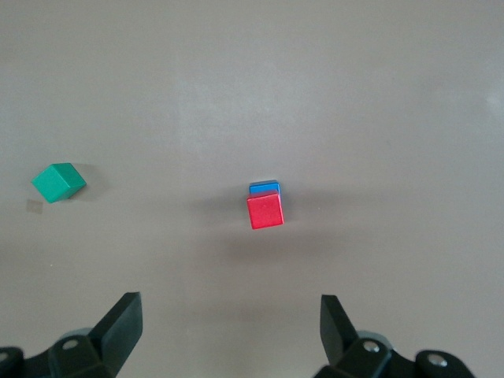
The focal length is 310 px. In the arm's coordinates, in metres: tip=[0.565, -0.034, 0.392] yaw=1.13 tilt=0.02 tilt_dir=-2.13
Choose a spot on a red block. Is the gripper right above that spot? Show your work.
Red block: at (264, 205)
Spot straight below the gripper: (248, 207)
Gap right in the picture ≈ 0.025 m
Gap up in the picture ≈ 0.003 m
Picture right, in the arm's axes = (cos(yaw), sin(yaw)) = (cos(1.13), sin(1.13)) = (0.427, 0.904)
Picture up, in the arm's axes = (-sin(yaw), cos(yaw)) = (-0.904, 0.427)
Move = gap right × picture right + gap up × picture up = 0.025 × (0.427, 0.904) + 0.003 × (-0.904, 0.427) = (0.008, 0.024) m
Goal = tip + move = (0.565, -0.034) + (0.008, 0.024) = (0.573, -0.010) m
Distance to move = √(0.008² + 0.024²) = 0.025 m
Lined up (within 0.02 m)? 0.025 ≥ 0.02, so no
